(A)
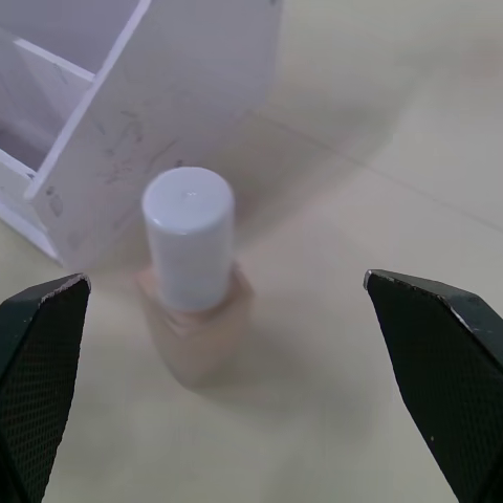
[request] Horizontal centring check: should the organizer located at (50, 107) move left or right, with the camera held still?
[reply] Right
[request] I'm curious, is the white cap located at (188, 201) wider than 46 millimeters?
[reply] Nope
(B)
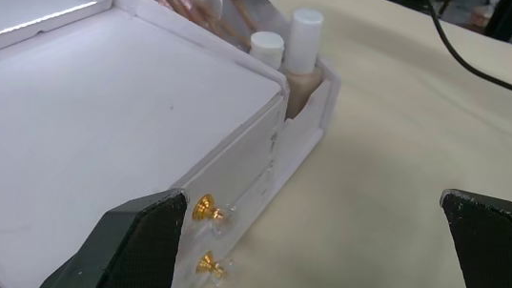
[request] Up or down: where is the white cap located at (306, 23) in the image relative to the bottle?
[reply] Up
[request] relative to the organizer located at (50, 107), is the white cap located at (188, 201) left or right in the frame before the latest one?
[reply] Right
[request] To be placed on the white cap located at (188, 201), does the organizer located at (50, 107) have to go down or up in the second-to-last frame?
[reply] Down
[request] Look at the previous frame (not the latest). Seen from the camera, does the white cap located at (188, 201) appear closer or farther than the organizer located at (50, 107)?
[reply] Closer
